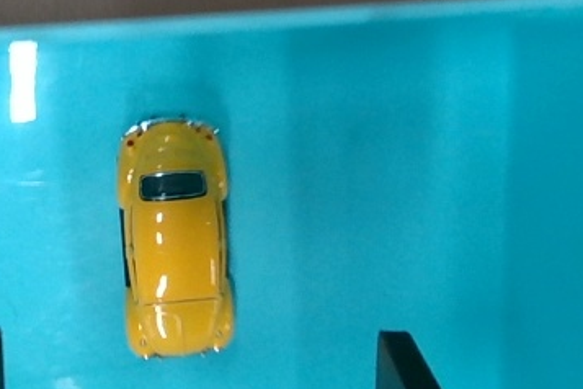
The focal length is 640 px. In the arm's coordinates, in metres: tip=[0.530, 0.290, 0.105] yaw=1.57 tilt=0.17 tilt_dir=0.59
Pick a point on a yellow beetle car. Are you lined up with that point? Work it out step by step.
Yellow beetle car: at (170, 160)
Where the gripper would land: (184, 219)
Offset right in the image ≈ -0.004 m
Offset up in the image ≈ 0.022 m
Image right, in the arm's axes = (cos(yaw), sin(yaw)) = (cos(1.57), sin(1.57)) = (0.001, 1.000)
Image up, in the arm's axes = (-sin(yaw), cos(yaw)) = (-1.000, 0.001)
Move = offset right × image right + offset up × image up = -0.004 × (0.001, 1.000) + 0.022 × (-1.000, 0.001) = (-0.022, -0.004) m
Goal = tip + move = (0.530, 0.290) + (-0.022, -0.004) = (0.508, 0.286) m
Length of the move = √((-0.022)² + (-0.004)²) = 0.022 m
Lined up (within 0.02 m)? 0.022 ≥ 0.02, so no
